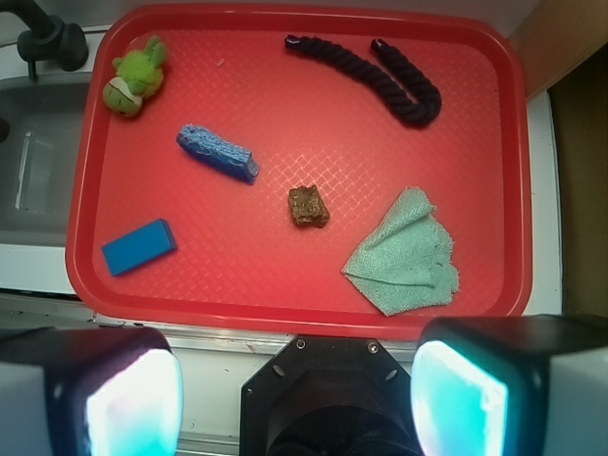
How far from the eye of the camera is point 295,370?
0.29 meters

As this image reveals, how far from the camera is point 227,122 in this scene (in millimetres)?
337

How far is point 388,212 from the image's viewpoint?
33.0cm

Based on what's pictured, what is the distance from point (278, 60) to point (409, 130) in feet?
0.53

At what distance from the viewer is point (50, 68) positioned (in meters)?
0.35

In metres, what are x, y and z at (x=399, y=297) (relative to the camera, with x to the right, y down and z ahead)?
(0.093, 0.067, 0.316)

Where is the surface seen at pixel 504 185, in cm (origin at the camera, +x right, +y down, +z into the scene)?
(21.3, -4.5, 34.5)

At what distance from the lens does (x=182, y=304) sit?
0.31 m

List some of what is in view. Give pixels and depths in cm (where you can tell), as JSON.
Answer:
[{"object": "dark blue rope", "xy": [379, 76]}, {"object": "sink", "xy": [27, 178], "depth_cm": 32.8}, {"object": "red tray", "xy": [281, 301], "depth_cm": 31.8}, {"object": "blue block", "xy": [137, 248], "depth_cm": 30.8}, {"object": "faucet", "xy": [37, 32]}, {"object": "blue sponge", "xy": [219, 153], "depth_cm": 31.0}]

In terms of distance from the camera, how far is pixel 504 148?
34.8 centimetres

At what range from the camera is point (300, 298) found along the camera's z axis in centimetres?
31.9

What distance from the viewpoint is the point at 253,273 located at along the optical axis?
319 millimetres

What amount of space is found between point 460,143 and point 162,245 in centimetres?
32.6

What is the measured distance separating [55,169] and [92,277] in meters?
0.13

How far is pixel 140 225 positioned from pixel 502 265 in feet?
1.23
